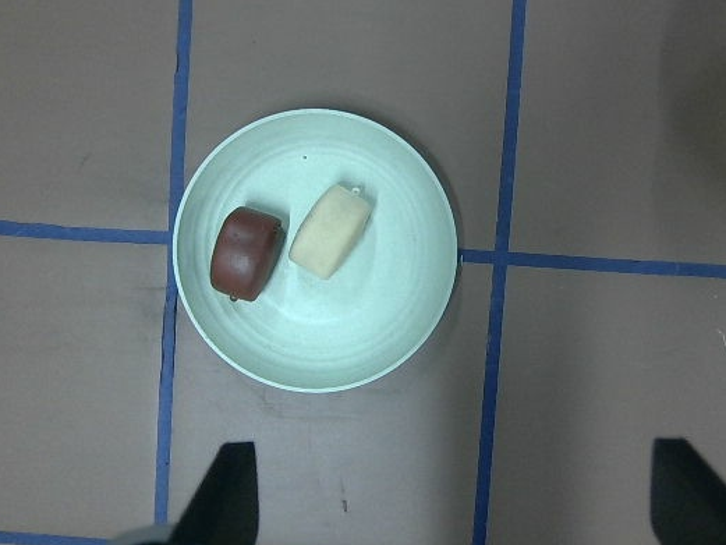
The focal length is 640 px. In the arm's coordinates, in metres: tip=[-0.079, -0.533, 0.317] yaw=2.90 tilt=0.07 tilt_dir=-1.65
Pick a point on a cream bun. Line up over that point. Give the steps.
Cream bun: pixel (330, 230)
Spot straight below the gripper: (421, 287)
Error right in the picture ~ -0.063 m
Error up in the picture ~ 0.043 m
Picture right, in the arm's axes = (cos(yaw), sin(yaw)) = (cos(2.90), sin(2.90)) = (-0.971, 0.239)
Picture up, in the arm's axes = (-sin(yaw), cos(yaw)) = (-0.239, -0.971)
Move = error right * picture right + error up * picture up = -0.063 * (-0.971, 0.239) + 0.043 * (-0.239, -0.971) = (0.051, -0.057) m
Target = tip + move = (-0.079, -0.533) + (0.051, -0.057) = (-0.028, -0.590) m
Distance to move = sqrt(0.051**2 + (-0.057)**2) = 0.076 m
Lined up to begin with (within 0.02 m)? 0.076 >= 0.02, so no
